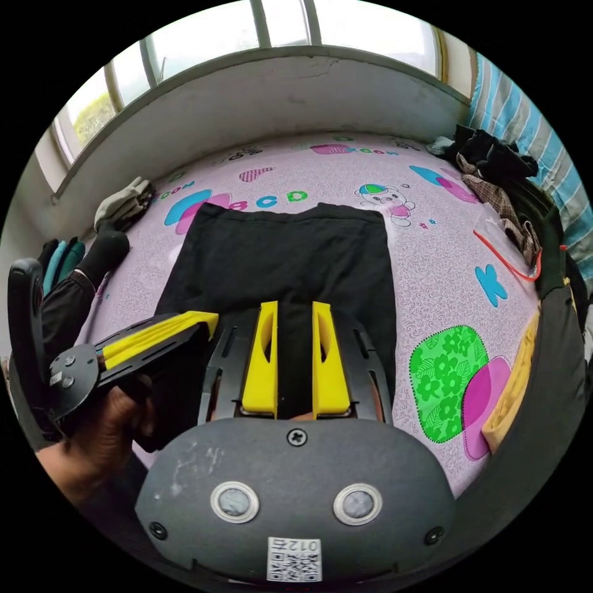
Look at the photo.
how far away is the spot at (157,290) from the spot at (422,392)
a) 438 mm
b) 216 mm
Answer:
a)
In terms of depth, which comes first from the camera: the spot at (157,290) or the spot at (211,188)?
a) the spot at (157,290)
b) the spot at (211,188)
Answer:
a)
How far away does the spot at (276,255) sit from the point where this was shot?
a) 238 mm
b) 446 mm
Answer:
a)
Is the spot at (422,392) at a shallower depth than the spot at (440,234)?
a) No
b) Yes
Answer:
b)
